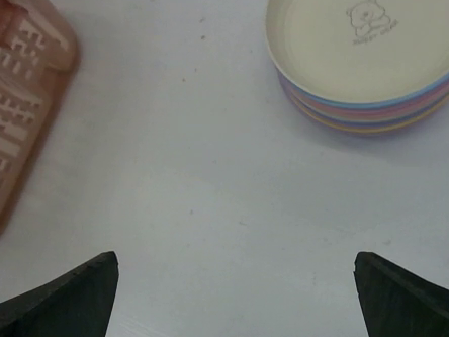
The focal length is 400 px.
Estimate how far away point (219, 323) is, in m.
0.406
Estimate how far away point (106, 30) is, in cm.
53.6
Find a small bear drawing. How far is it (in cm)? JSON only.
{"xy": [368, 15], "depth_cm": 38.8}
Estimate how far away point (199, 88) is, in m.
0.478
